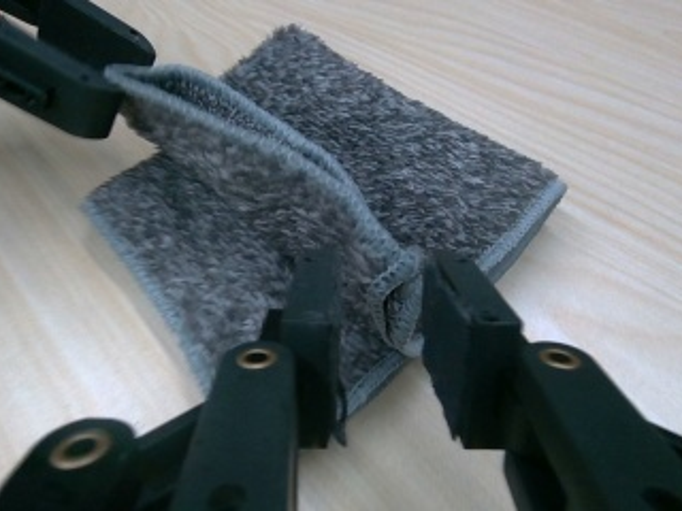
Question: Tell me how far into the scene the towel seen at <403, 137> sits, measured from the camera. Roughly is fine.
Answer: The camera sees the towel seen at <403, 137> at a depth of 176 millimeters.

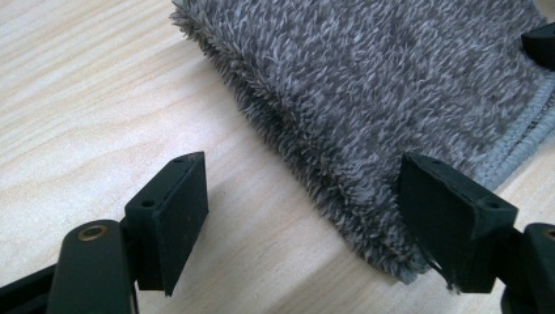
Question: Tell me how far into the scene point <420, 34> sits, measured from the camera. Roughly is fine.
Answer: The camera sees point <420, 34> at a depth of 125 millimeters.

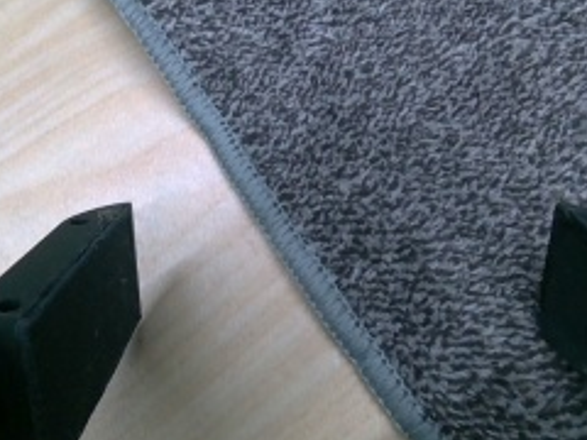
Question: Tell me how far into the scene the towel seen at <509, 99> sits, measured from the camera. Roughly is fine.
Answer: The camera sees the towel seen at <509, 99> at a depth of 103 millimeters.

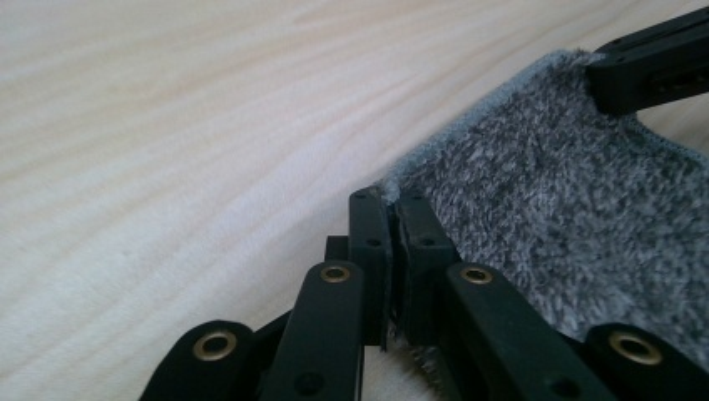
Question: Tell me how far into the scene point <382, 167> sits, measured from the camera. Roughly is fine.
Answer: The camera sees point <382, 167> at a depth of 140 millimeters.

